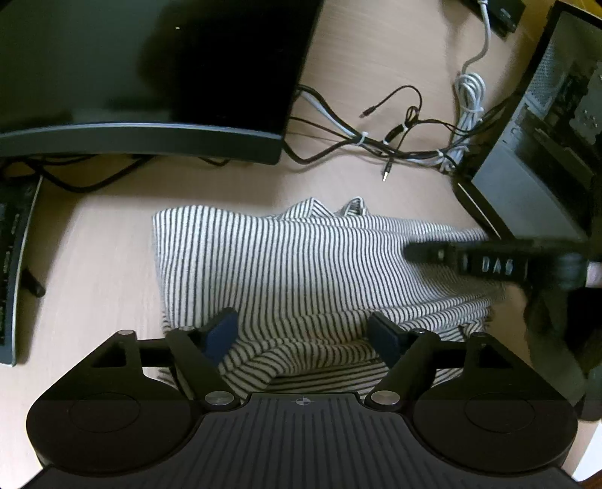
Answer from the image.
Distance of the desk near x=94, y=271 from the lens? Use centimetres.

It's about 16.1 centimetres away.

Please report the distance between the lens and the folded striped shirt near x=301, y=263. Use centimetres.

Somewhere near 18.1 centimetres.

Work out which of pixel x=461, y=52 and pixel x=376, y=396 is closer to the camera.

Pixel x=376, y=396 is closest.

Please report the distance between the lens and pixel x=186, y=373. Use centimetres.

7.0 centimetres.

